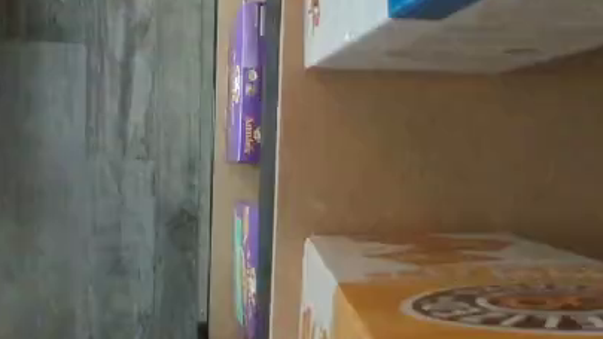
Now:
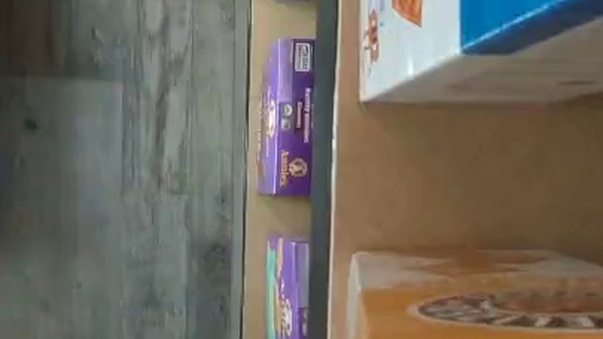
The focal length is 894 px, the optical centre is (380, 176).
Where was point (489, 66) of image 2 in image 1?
[423, 31]
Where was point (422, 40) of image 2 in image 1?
[355, 3]
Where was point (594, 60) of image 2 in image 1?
[534, 26]
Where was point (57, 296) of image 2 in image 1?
[20, 263]
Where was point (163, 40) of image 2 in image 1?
[128, 2]
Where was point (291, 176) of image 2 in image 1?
[255, 143]
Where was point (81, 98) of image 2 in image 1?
[43, 61]
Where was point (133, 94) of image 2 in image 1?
[97, 57]
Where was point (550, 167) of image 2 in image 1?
[503, 138]
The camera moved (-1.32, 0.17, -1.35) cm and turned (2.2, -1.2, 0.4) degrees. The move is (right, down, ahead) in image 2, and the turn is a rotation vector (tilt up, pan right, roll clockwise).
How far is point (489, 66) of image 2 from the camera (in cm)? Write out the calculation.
Same point in image 1: (423, 31)
Lens distortion: small
Corrected for the turn = (423, 31) rotated by (-2.2, 1.2, -0.4) degrees = (441, 66)
Disparity in x = 441 - 489 = -48 px
Pixels from centre = 441 - 380 = 61 px
Depth = (focal length · move right - pixels from centre · move ahead) / disparity = (894 · (-1.32) - 61 · (-1.35)) / (-48) = (-1180.08 - (-82.35)) / (-48) = -1097.73 / (-48) = 22.9 cm
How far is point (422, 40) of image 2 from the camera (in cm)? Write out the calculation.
Same point in image 1: (355, 3)
Lens distortion: small
Corrected for the turn = (355, 3) rotated by (-2.2, 1.2, -0.4) degrees = (373, 39)
Disparity in x = 373 - 422 = -49 px
Pixels from centre = 373 - 380 = -7 px
Depth = (focal length · move right - pixels from centre · move ahead) / disparity = (894 · (-1.32) - (-7) · (-1.35)) / (-49) = (-1180.08 - 9.45) / (-49) = -1189.53 / (-49) = 24.3 cm
